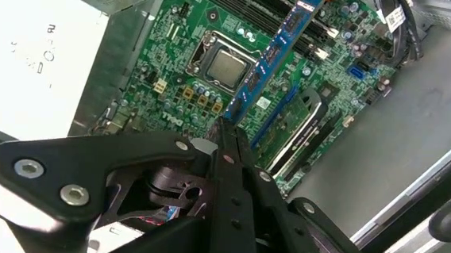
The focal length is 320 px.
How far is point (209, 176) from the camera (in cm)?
11.6
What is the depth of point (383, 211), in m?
0.239
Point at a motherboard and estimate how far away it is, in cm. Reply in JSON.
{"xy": [218, 19], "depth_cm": 31.4}
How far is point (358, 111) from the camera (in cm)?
35.4
